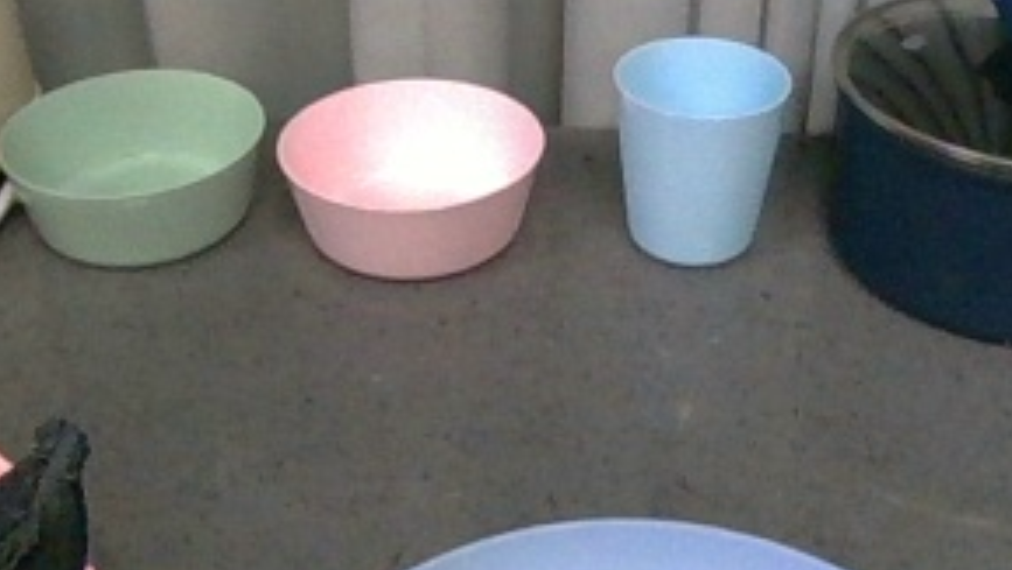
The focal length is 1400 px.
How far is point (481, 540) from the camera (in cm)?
47.2
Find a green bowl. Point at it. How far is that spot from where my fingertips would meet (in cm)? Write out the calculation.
Where the fingertips would meet: at (646, 490), depth ≈ 10.0 cm
Green bowl: at (127, 162), depth ≈ 66.4 cm
Forward = object depth - fingertip depth = 66.4 - 10.0 = 56.4 cm
Right of the fingertips ≈ -20.3 cm
Down from the fingertips ≈ -3.0 cm
Straight-line distance = √(forward² + right² + down²) = √(56.4² + (-20.3)² + (-3.0)²) = 60.0 cm
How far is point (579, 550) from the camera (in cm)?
43.6
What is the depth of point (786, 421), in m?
0.53
